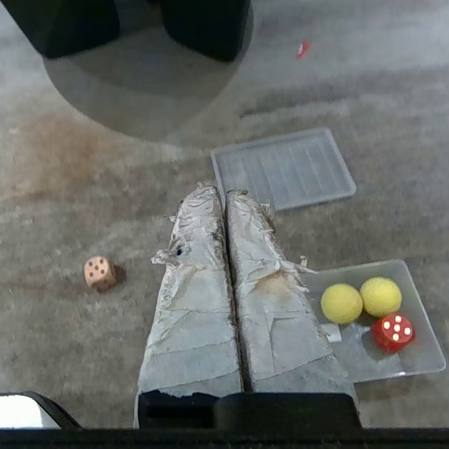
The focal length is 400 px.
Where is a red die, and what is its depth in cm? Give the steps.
Position in the image: (392, 328)
Edge pixels: (374, 341), (410, 323)
Size in the image = sqrt((410 - 374)^2 + (341 - 323)^2) = 40 px
True size ≈ 6.1 cm
Distance from the camera = focal length * true size / size in the image = 400 * 6.1 / 40 = 61.0 cm
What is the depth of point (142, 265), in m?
0.80
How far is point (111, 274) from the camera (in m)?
0.75
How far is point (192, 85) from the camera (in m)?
1.03
